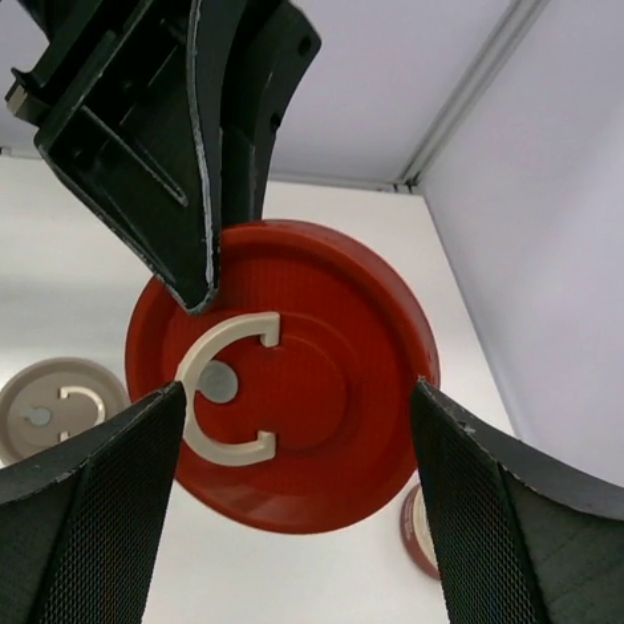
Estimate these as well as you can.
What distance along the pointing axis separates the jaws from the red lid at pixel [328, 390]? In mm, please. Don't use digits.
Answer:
Seventeen millimetres.
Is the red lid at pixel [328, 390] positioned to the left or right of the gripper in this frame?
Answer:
Right.
